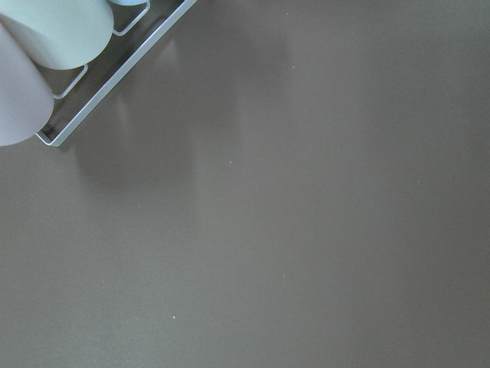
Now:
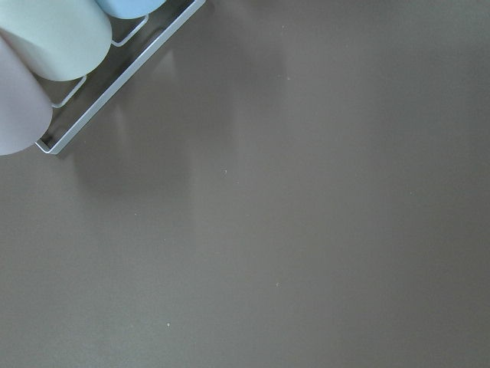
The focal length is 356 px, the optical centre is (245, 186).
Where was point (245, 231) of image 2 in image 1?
[250, 222]
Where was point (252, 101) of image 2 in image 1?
[256, 90]
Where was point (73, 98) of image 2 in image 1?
[74, 89]
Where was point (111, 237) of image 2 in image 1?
[115, 230]
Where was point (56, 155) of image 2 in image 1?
[57, 147]
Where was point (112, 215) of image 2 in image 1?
[116, 208]
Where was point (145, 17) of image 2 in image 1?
[147, 4]
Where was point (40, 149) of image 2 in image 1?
[41, 141]
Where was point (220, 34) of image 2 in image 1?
[224, 22]
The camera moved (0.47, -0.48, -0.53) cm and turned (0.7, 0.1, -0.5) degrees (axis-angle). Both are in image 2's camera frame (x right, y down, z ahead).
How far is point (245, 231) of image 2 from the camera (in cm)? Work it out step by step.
In image 1: (250, 222)
Lens distortion: small
With the camera's turn undone = (250, 222) rotated by (-0.7, -0.1, 0.5) degrees = (249, 226)
Disparity in y = 226 − 231 = -5 px, too small to triangulate
Depth ≈ 35.7 cm
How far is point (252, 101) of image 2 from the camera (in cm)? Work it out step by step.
In image 1: (256, 90)
Lens distortion: small
With the camera's turn undone = (256, 90) rotated by (-0.7, -0.1, 0.5) degrees = (256, 95)
Disparity in y = 95 − 101 = -6 px, too small to triangulate
Depth ≈ 35.8 cm
